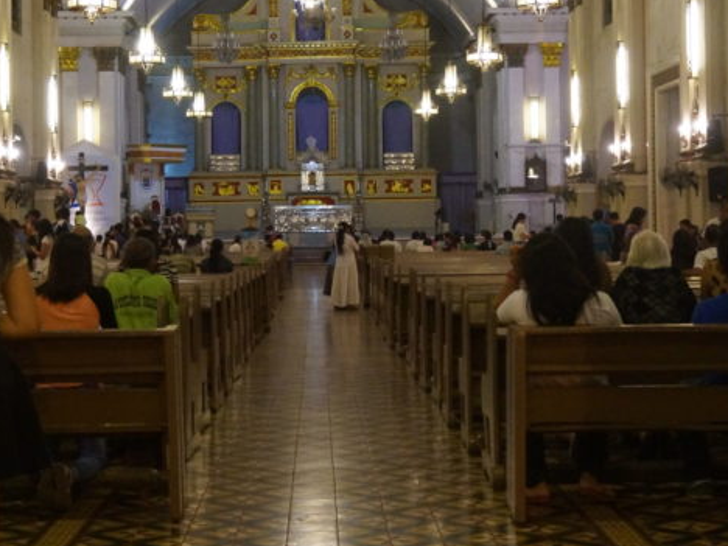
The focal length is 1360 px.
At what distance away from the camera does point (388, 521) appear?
6134 millimetres

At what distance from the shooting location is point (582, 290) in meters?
6.29

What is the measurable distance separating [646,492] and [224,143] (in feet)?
108

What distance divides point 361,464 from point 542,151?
24.1 m

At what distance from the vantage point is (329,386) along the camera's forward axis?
11.0 m

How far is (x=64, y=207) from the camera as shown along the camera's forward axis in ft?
72.6

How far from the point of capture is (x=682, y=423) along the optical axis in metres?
6.09

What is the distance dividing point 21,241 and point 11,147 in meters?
16.9

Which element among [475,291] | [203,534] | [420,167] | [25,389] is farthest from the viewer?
[420,167]

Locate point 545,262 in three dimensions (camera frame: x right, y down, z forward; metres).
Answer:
(0.84, -0.05, 6.30)

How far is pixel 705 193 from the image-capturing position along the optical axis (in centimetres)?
1721

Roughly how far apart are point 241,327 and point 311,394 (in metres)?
2.72

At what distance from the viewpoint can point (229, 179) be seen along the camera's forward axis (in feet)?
124

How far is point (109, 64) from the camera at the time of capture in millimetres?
31132

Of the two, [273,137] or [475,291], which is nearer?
[475,291]

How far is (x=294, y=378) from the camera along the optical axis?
38.0 ft

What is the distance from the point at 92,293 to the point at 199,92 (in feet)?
88.3

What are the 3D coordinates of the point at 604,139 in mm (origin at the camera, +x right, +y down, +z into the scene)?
(4159, -2317, 23517)

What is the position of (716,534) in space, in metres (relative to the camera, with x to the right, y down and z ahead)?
(1.47, 1.09, 5.75)

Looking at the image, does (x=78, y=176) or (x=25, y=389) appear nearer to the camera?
(x=25, y=389)

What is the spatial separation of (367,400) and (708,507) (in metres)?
4.21

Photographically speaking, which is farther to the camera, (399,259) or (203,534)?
(399,259)

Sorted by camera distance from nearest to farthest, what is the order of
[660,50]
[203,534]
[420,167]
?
[203,534]
[660,50]
[420,167]
